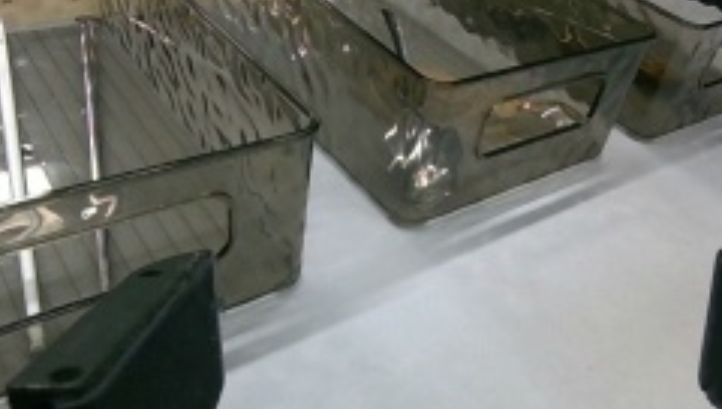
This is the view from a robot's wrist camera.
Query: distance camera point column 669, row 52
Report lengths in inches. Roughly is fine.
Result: About 14in from the camera.
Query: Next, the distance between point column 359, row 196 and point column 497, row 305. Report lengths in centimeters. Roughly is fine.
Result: 9cm or so.
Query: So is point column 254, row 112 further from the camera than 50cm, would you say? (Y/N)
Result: N
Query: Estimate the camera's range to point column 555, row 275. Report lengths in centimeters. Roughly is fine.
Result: 29cm, roughly.
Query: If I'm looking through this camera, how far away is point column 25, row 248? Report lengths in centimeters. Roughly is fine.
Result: Somewhere near 19cm.
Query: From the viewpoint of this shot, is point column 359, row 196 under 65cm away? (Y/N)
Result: Y
